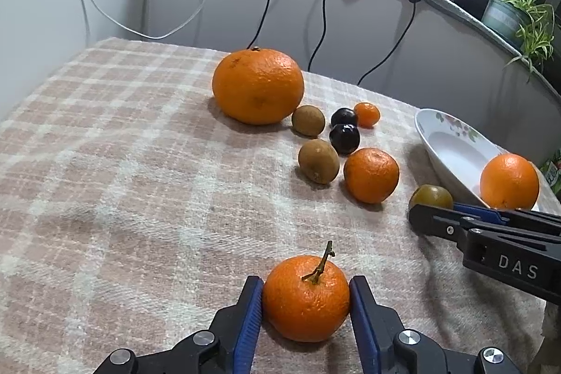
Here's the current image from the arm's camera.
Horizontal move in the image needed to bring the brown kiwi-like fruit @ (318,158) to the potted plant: right.
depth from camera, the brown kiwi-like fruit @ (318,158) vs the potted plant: closer
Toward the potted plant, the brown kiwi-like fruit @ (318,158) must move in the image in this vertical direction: up.
